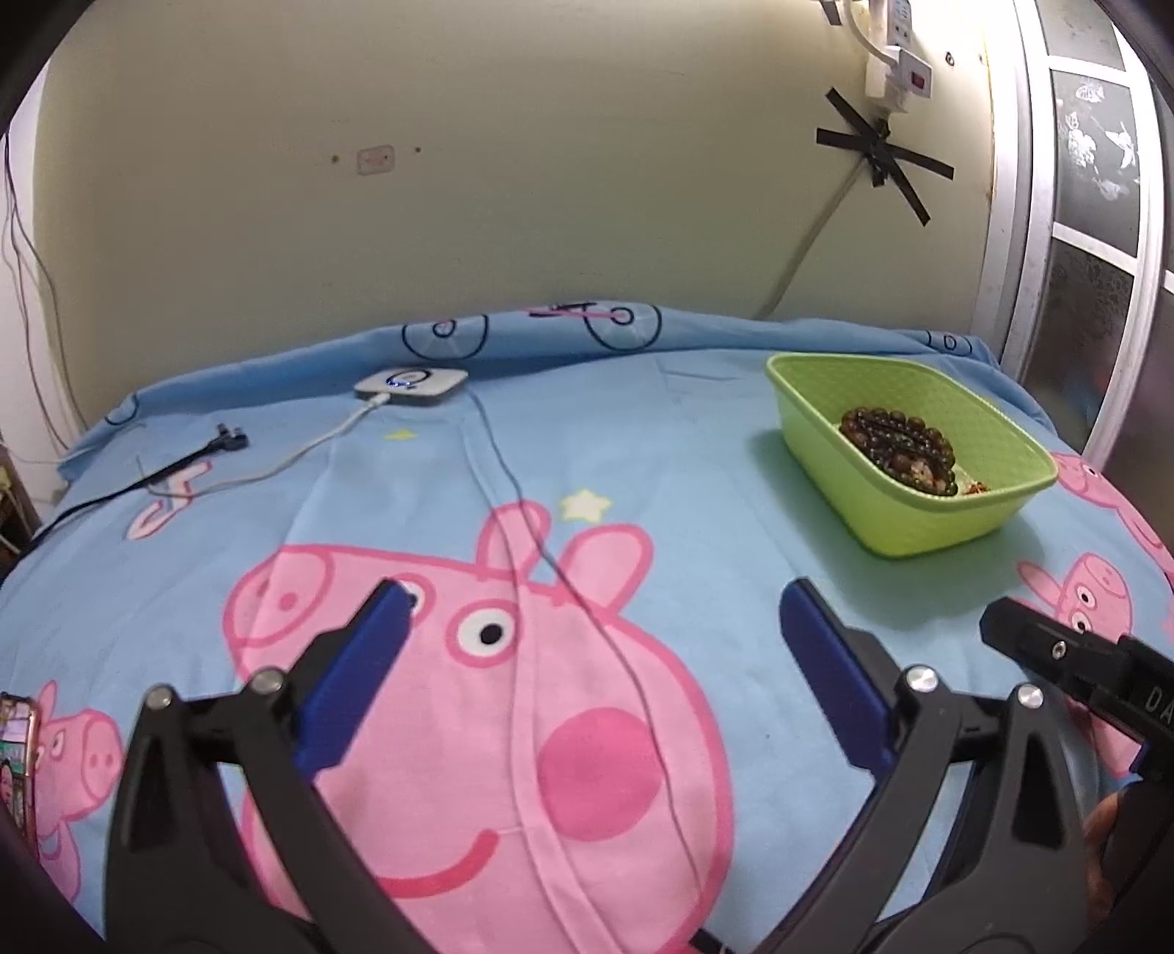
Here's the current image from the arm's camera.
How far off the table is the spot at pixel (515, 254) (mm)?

97

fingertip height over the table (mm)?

51

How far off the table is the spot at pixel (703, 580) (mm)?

0

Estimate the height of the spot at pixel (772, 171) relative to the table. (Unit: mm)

186

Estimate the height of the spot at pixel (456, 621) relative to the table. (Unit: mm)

0

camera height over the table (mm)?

155

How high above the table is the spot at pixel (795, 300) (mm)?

52

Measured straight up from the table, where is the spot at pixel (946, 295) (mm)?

85

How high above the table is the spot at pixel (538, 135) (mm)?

207

